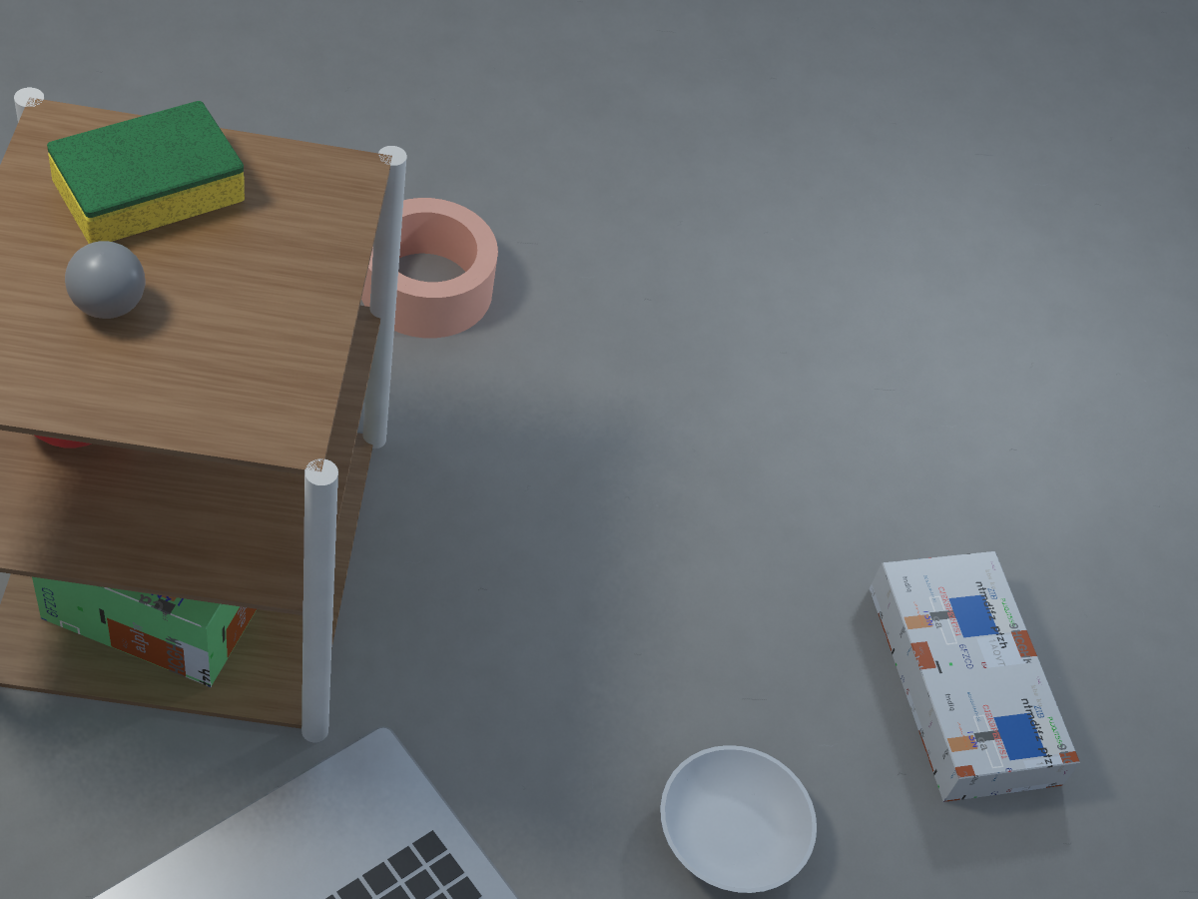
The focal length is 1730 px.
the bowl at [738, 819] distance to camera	45.7 in
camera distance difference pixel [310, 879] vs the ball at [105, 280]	5.7 in
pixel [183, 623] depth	43.6 in
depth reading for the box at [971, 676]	47.9 in
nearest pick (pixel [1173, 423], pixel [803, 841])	pixel [803, 841]
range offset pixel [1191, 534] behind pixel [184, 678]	8.1 in
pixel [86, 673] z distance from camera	45.5 in
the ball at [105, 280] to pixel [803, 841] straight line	22.5 in
